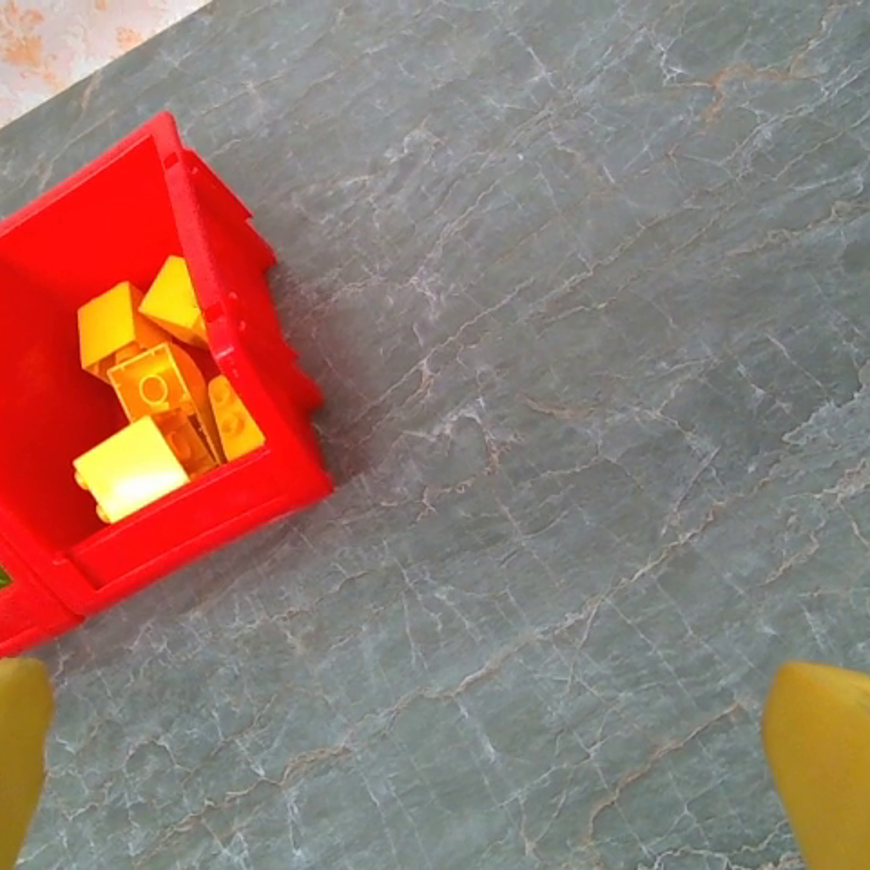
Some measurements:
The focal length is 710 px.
* **the tray located at (167, 546) L-R distance from jaws:** 9.3 cm left.
